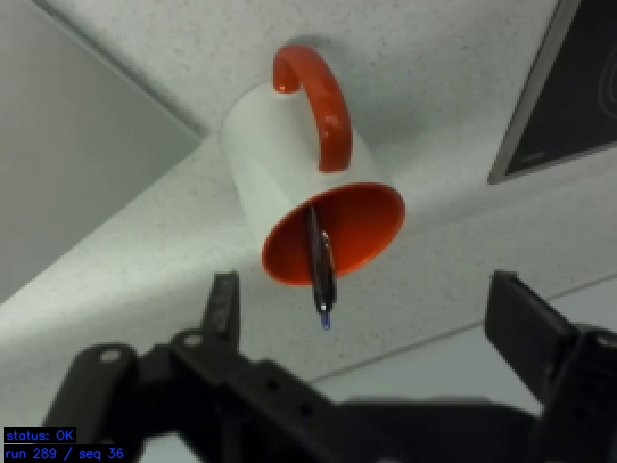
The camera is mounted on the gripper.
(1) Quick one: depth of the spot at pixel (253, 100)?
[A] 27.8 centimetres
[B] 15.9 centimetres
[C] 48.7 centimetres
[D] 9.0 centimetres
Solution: A
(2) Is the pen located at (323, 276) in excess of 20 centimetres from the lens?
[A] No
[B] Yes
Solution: B
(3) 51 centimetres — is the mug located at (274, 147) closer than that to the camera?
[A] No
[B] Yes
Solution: B
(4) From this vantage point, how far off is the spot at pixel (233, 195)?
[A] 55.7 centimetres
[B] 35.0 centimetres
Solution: B
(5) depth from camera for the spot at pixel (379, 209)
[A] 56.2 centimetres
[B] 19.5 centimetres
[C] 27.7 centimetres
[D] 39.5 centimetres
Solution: C
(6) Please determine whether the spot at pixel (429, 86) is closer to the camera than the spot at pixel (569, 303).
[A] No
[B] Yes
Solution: B
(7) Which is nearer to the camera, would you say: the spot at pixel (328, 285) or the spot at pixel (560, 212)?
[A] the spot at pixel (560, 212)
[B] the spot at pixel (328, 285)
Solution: B
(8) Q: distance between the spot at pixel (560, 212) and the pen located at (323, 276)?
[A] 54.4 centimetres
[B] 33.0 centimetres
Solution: B
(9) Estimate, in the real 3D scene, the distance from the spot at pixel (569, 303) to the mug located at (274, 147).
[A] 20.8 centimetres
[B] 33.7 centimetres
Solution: B
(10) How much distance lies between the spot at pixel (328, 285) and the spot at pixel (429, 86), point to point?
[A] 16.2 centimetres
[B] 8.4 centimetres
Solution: A
